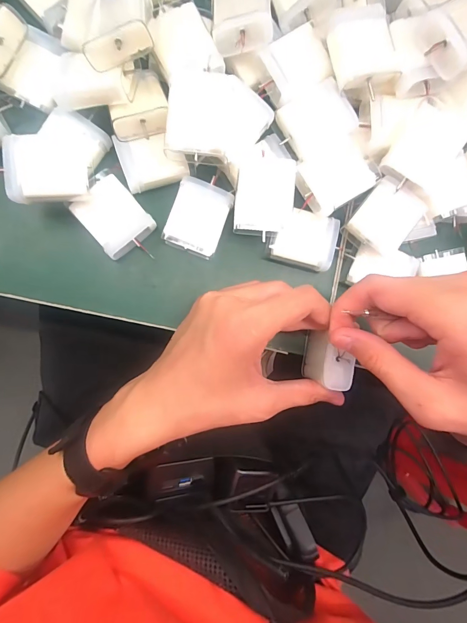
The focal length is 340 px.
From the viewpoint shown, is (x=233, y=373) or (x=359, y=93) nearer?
(x=233, y=373)

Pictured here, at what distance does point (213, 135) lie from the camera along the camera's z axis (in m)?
0.23

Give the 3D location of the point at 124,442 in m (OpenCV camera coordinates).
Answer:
(-0.072, 0.087, 0.222)

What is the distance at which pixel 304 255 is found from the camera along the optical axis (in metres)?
0.26

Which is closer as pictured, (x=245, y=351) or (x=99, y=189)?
(x=245, y=351)

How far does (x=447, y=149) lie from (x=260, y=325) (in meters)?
0.19

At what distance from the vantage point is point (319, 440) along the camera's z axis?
0.43 m

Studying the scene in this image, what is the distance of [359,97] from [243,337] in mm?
211

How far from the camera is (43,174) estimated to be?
0.22 m

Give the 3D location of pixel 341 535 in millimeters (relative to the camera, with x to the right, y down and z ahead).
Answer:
(127, 264, 397)

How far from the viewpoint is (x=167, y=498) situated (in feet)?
1.15

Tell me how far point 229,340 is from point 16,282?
16.7 centimetres

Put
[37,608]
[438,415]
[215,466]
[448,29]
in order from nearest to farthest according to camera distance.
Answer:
[438,415] < [448,29] < [37,608] < [215,466]

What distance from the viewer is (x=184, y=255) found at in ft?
0.85

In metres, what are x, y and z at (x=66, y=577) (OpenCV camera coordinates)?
(-0.131, 0.209, 0.264)

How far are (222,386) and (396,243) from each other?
0.559ft

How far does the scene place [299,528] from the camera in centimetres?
36.2

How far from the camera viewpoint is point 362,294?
0.19 metres

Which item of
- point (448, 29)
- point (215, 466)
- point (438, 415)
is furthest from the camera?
point (215, 466)

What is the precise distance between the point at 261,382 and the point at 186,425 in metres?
0.06

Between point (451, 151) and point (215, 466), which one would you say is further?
point (215, 466)

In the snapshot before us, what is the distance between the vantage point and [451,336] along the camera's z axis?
0.525 feet
